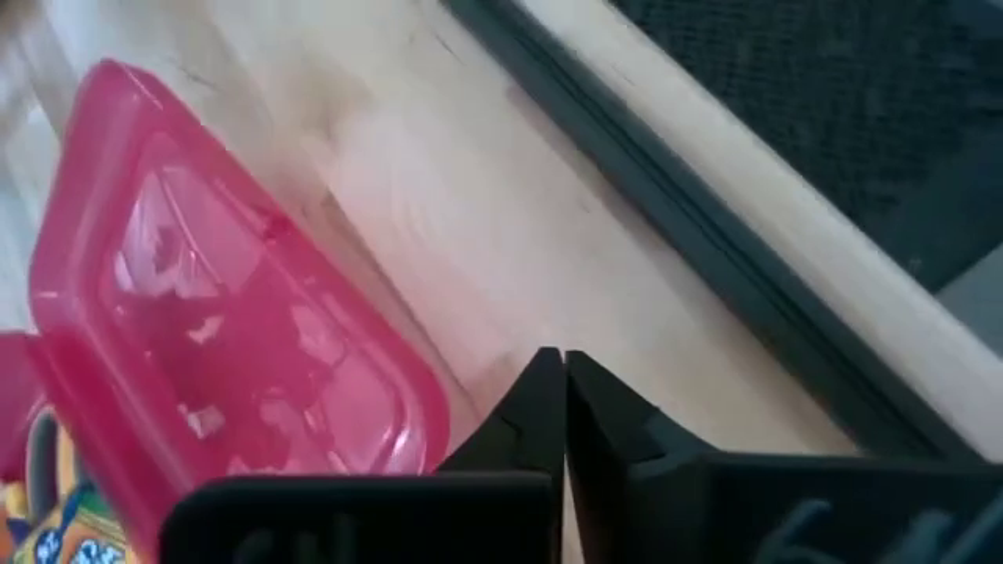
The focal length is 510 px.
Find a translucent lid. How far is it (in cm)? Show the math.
Pixel: (235, 370)
Edges: (78, 441), (300, 233)
Apparent span = √((300 − 78)² + (441 − 233)²) = 304 px
True span ≈ 12.9 cm
Depth = focal length × true span ÷ apparent span = 510 × 12.9 ÷ 304 = 21.6 cm
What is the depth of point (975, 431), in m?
0.142
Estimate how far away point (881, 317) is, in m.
0.154
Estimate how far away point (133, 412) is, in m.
0.218
